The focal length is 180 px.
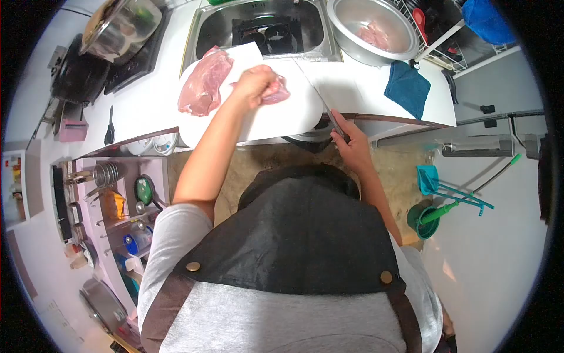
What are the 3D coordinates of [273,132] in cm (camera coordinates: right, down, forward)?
(-0.8, -10.5, 40.3)

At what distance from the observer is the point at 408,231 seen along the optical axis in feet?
4.082

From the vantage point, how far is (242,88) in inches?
10.92

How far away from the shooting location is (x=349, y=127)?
328mm

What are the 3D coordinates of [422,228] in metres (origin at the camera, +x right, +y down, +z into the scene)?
(1.184, 0.410, 1.059)

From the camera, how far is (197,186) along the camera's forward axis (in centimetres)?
28.2

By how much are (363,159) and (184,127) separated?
45.4cm

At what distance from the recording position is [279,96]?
0.343 meters

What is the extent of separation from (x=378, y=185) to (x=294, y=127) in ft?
0.734

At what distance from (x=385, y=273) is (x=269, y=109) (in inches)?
15.25

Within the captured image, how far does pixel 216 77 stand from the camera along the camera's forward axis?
1.224ft

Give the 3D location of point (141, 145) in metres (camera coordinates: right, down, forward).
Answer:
(-0.898, -0.214, 0.931)

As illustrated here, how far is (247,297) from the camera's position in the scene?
129mm

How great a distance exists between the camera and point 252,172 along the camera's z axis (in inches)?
52.09

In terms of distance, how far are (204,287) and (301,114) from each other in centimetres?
38.0

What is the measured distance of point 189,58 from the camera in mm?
415
